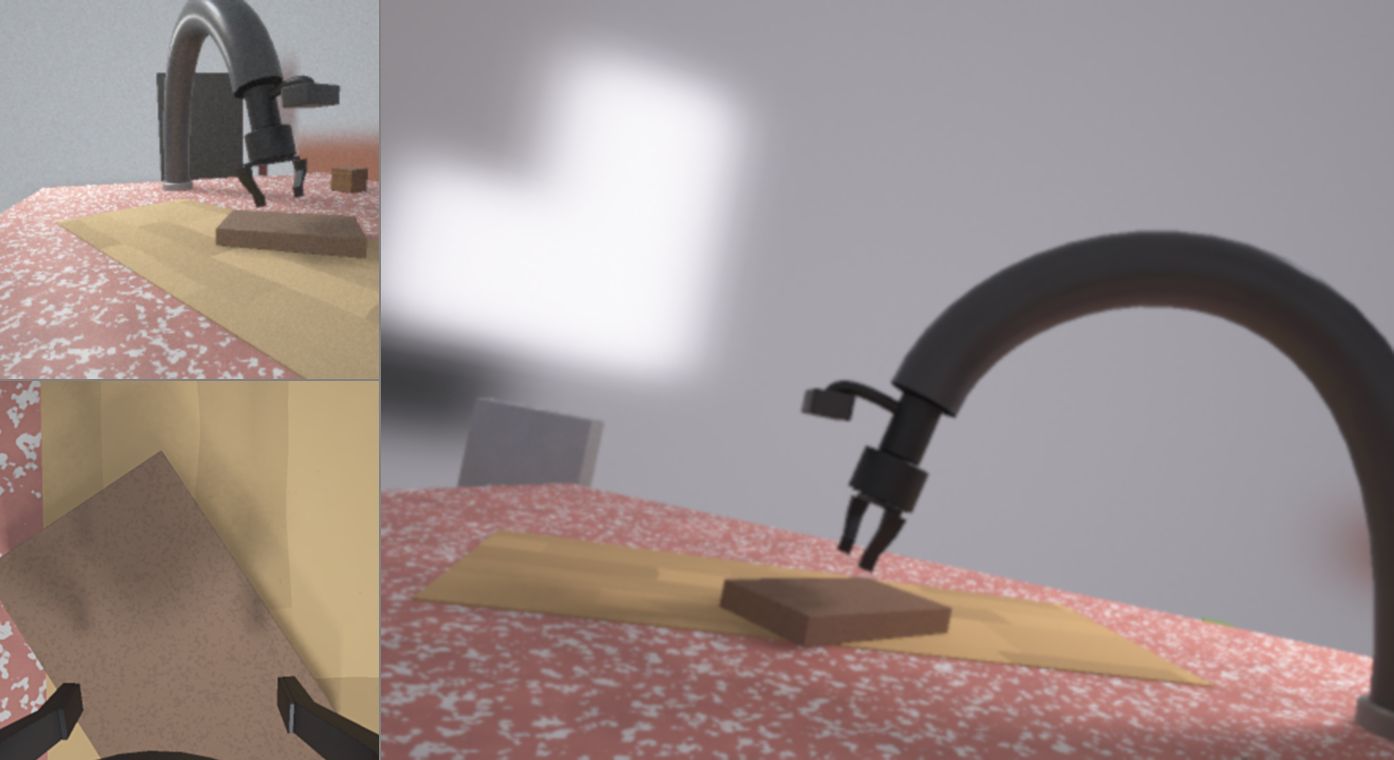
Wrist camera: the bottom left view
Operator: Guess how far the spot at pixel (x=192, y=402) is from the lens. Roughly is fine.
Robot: 7 in
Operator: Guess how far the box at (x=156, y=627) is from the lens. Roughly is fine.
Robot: 6 in
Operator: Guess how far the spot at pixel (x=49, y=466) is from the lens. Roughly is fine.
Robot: 7 in
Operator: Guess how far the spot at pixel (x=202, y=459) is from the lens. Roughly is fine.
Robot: 7 in
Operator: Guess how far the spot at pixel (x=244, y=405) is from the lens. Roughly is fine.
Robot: 7 in
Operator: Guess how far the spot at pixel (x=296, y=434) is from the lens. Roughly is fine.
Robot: 7 in
